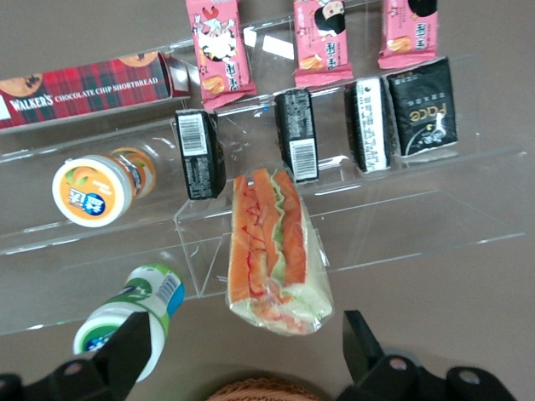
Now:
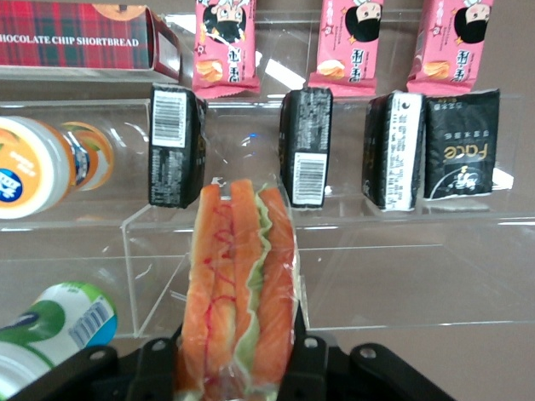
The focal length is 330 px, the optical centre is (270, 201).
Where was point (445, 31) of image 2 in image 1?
[401, 10]
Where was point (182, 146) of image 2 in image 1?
[205, 152]
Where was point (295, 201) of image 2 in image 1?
[296, 178]
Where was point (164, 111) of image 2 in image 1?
[188, 129]
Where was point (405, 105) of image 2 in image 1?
[367, 89]
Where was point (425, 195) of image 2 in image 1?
[402, 153]
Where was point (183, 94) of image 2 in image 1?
[199, 115]
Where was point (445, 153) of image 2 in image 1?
[411, 117]
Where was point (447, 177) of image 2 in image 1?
[417, 136]
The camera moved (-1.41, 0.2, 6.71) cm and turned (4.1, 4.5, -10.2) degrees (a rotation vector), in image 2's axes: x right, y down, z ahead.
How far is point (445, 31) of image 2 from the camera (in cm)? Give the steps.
Same point in image 1: (401, 10)
Lens distortion: small
With the camera's turn undone = (401, 10) rotated by (-4.1, -4.5, 10.2) degrees = (395, 67)
Shift in x = 395 - 445 = -50 px
Pixels from centre = 395 - 270 = 125 px
Depth = (focal length × move right - pixels from centre × move ahead) / shift = (330 × (-1.41) - 125 × 6.71) / (-50) = (-465.3 - 838.75) / (-50) = -1304.05 / (-50) = 26.1 cm
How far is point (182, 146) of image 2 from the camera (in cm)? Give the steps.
Same point in image 1: (205, 152)
Lens distortion: small
With the camera's turn undone = (205, 152) rotated by (-4.1, -4.5, 10.2) degrees = (186, 162)
Shift in y = 162 - 146 = 16 px
Pixels from centre = 162 - 201 = -39 px
Depth = (focal length × move down - pixels from centre × move ahead) / shift = (330 × 0.2 - (-39) × 6.71) / 16 = (66 - (-261.69)) / 16 = 327.69 / 16 = 20.5 cm
